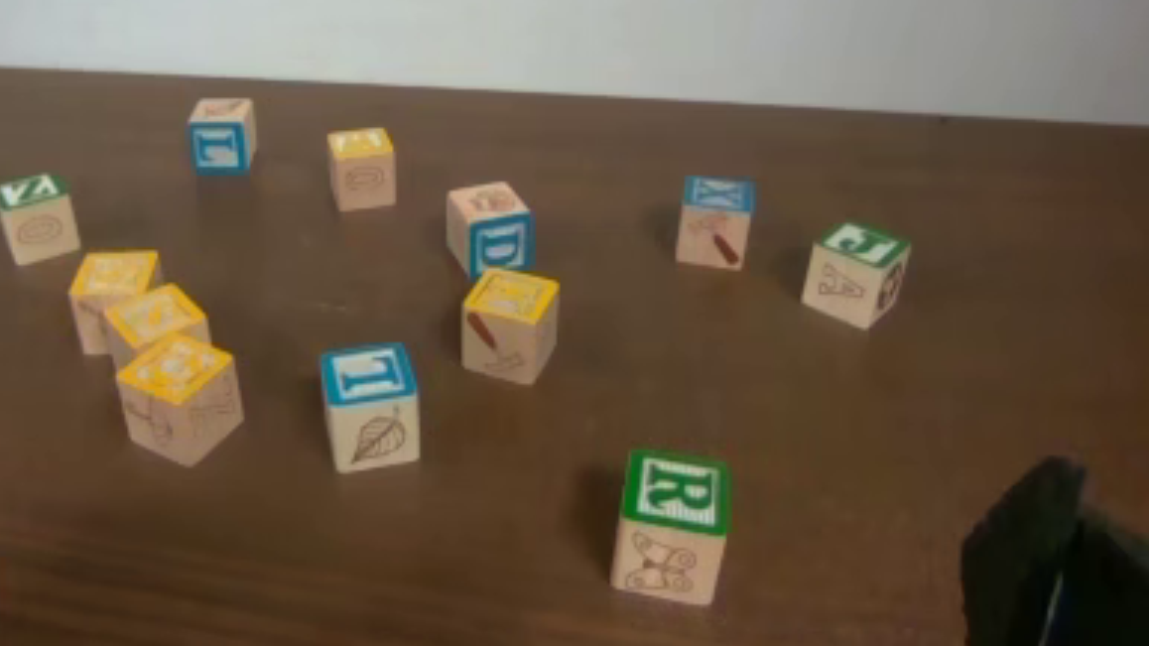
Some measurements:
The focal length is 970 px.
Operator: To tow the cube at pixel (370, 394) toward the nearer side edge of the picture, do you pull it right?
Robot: no
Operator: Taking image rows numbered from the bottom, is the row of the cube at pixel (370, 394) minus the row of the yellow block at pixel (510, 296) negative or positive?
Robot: negative
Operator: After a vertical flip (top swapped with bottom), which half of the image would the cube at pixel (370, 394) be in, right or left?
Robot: left
